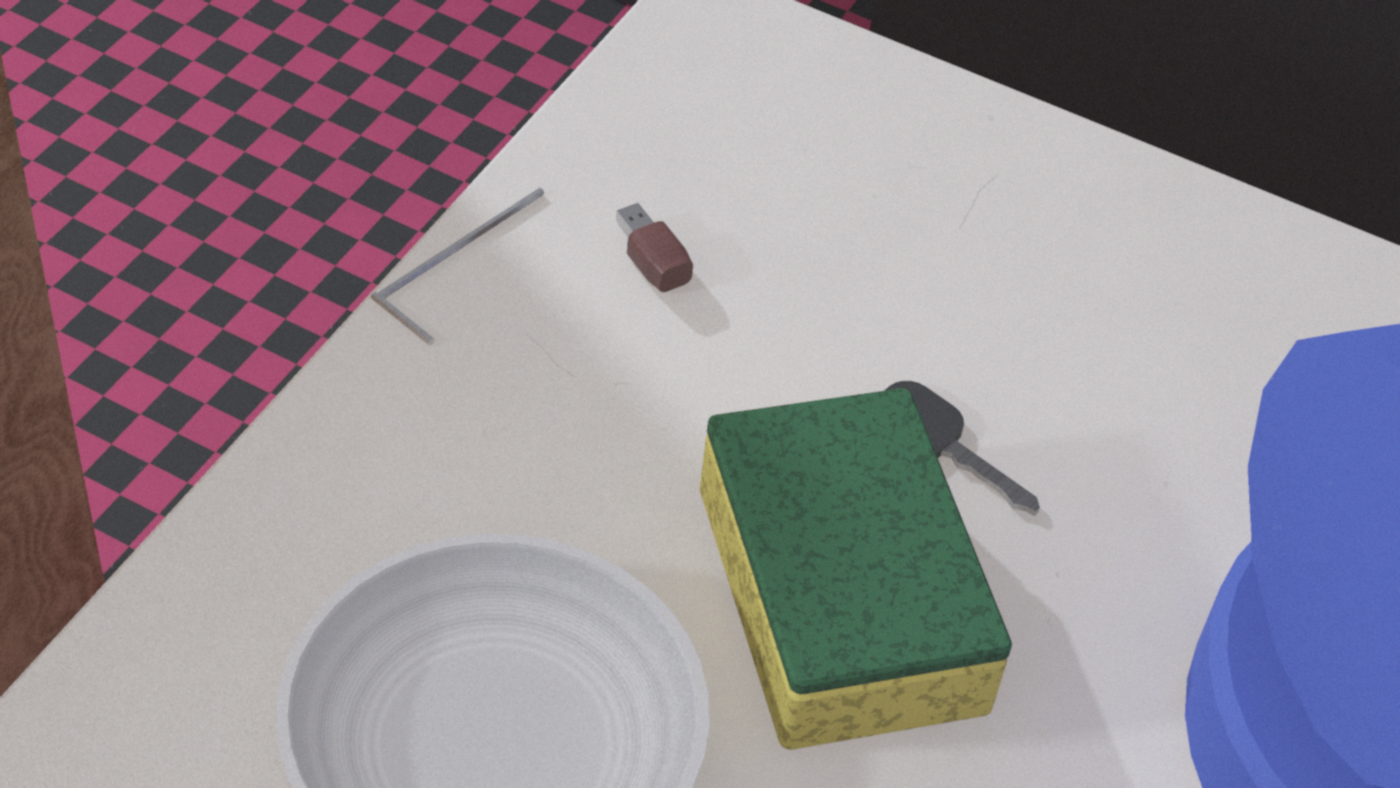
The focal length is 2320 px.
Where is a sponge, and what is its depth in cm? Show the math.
Location: (851, 568)
Edge pixels: (803, 402), (907, 729)
Apparent size = √((907 - 803)² + (729 - 402)²) = 343 px
True size ≈ 9.7 cm
Depth = focal length × true size / apparent size = 2320 × 9.7 / 343 = 65.6 cm
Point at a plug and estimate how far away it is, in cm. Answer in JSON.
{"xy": [655, 249], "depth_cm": 72.3}
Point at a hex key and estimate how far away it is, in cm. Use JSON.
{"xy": [440, 258], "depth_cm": 72.7}
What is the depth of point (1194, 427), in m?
0.708
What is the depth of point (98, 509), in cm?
149.4
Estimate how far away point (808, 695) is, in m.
0.601
